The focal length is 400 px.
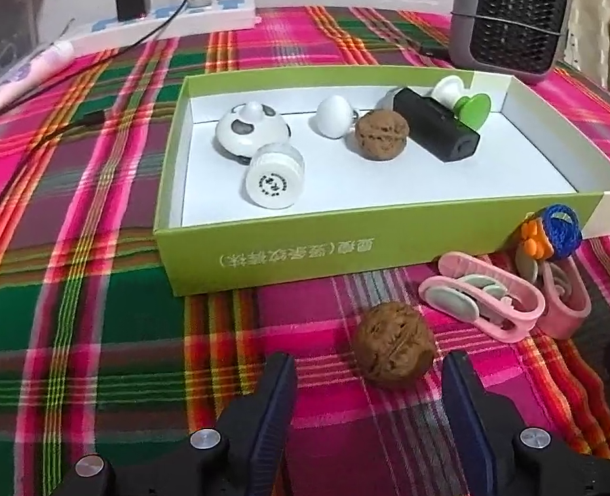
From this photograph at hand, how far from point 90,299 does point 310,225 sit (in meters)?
0.104

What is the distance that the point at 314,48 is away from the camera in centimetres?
36.4

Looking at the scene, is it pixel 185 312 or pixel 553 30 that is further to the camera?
pixel 553 30

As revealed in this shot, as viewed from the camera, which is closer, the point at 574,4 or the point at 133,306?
the point at 133,306

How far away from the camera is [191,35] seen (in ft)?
1.344

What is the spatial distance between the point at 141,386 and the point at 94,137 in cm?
19.7

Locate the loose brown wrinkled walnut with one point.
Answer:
[394, 344]

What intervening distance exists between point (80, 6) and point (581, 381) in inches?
28.86

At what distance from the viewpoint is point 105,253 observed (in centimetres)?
17.8

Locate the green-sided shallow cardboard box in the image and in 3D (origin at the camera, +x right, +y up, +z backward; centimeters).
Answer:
(303,246), at (-0.1, 0.1, -14.9)

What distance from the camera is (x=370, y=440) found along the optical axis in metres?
0.121

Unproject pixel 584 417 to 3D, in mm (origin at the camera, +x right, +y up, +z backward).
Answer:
(106, -67, -119)

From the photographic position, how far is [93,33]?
1.257ft

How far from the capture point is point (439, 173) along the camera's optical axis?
222mm

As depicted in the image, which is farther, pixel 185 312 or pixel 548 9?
pixel 548 9

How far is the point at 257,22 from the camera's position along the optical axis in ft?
1.452

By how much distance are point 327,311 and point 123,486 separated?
4.14 inches

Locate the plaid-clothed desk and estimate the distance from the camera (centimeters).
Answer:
[40, 337], 14.6 centimeters

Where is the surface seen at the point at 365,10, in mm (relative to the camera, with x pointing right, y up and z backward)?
(78, 353, -519)

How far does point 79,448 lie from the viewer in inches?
4.53
